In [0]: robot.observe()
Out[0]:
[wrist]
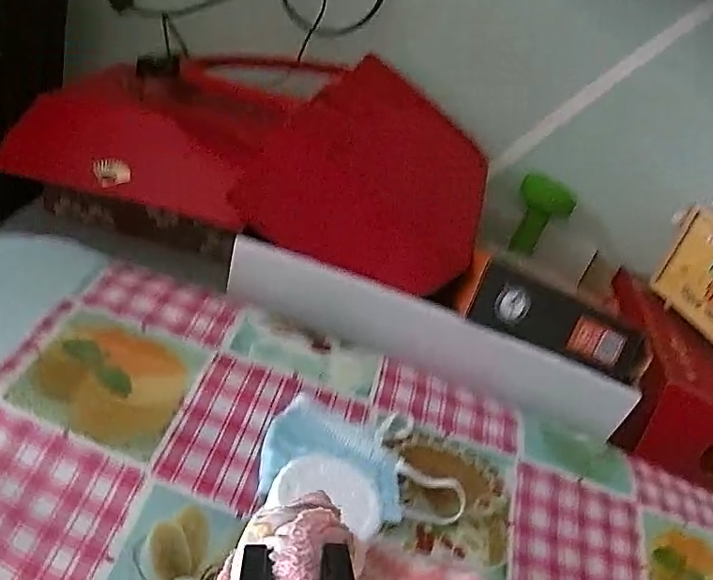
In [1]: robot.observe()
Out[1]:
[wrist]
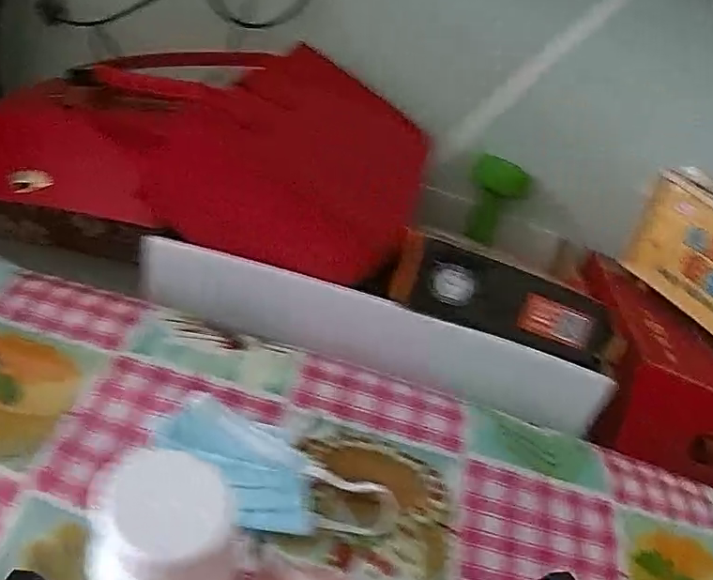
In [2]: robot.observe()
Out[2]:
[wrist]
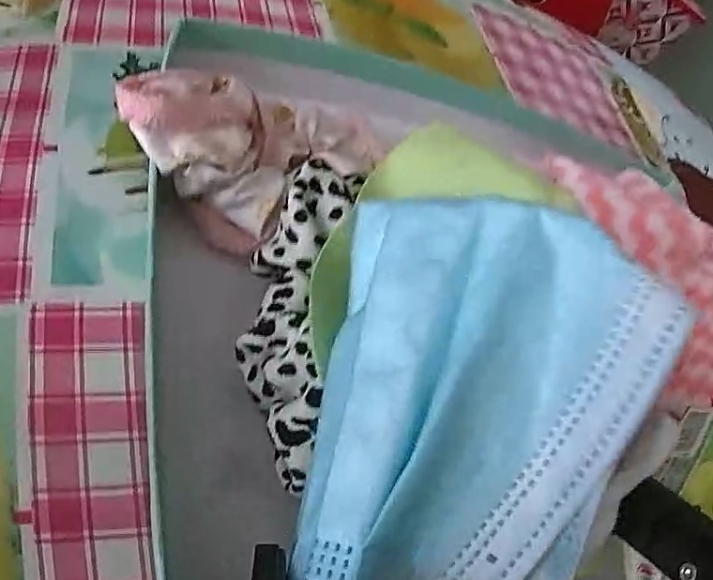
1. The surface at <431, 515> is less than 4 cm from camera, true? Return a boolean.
false
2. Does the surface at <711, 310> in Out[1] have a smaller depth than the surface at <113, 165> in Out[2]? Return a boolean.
false
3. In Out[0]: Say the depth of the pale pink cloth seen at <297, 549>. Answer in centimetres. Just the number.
11.2
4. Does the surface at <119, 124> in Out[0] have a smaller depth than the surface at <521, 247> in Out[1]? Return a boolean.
true
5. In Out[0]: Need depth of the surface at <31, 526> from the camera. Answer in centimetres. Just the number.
26.8
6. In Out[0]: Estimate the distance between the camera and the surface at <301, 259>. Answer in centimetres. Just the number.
51.2
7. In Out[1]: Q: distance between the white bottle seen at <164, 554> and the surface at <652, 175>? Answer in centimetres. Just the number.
70.9
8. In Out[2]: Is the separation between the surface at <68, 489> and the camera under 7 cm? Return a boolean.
false
